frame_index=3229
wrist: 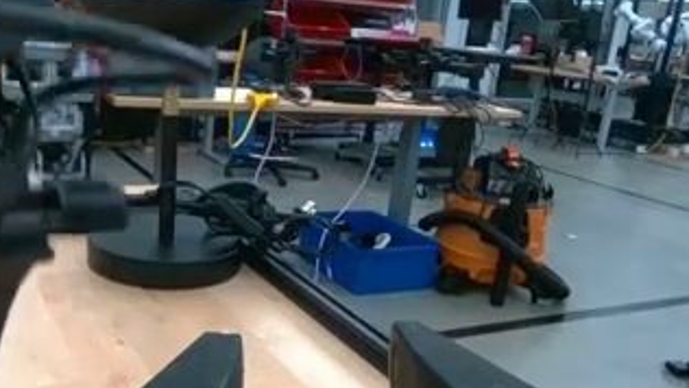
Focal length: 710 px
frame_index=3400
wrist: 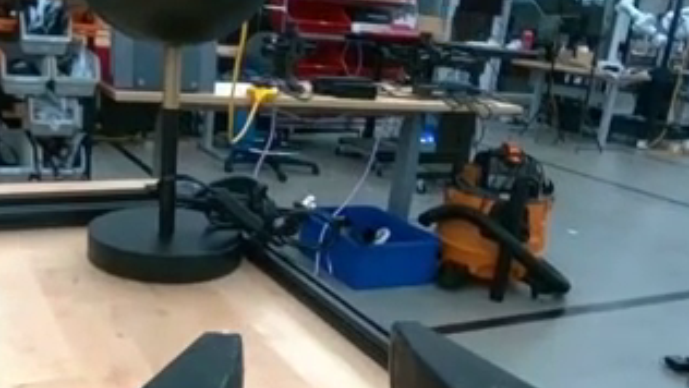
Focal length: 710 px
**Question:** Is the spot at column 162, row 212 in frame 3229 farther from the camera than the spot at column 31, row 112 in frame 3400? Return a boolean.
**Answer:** false

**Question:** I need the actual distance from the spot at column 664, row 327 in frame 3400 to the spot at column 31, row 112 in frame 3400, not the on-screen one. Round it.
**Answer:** 8 ft

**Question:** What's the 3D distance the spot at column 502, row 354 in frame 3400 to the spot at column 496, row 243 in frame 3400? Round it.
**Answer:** 2 ft

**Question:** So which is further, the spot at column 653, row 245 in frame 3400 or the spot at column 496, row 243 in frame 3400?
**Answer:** the spot at column 653, row 245 in frame 3400

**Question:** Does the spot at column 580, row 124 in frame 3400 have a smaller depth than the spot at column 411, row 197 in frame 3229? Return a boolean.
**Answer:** false

